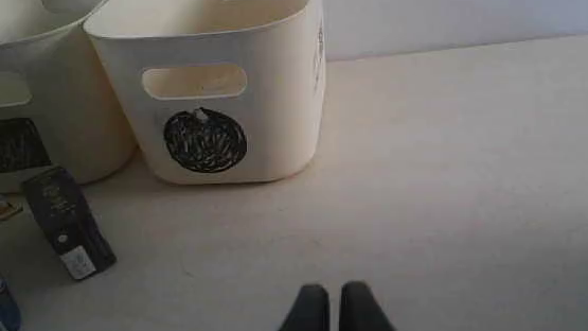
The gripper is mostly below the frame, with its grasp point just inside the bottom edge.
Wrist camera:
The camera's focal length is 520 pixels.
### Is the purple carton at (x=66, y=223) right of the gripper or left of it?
left

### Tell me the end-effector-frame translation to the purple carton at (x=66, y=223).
left 7.4 inches; down 3.4 inches; forward 9.4 inches

